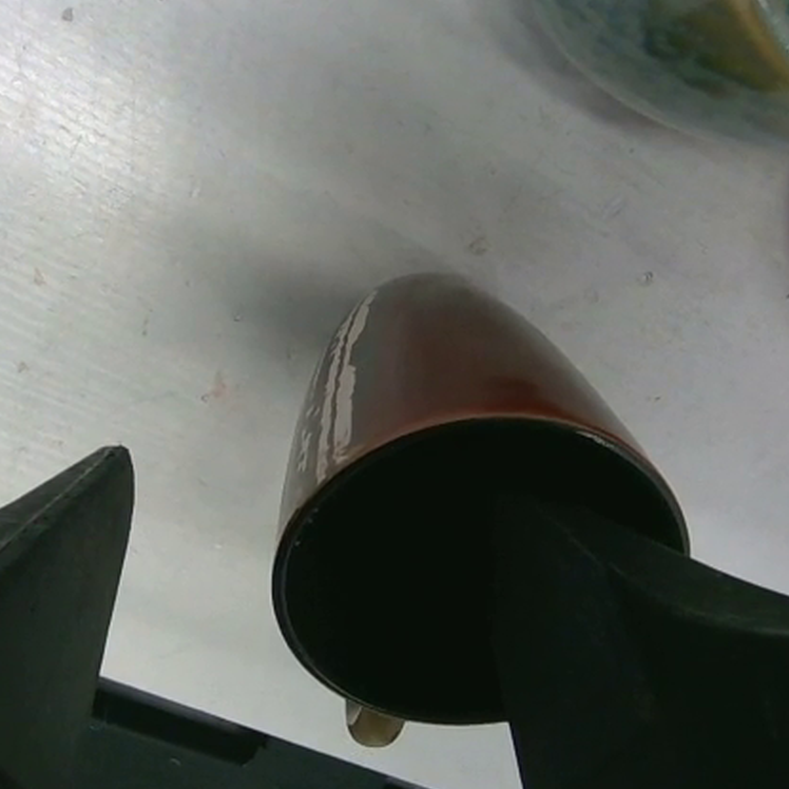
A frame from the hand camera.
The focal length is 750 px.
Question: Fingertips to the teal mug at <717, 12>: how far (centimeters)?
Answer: 10.1

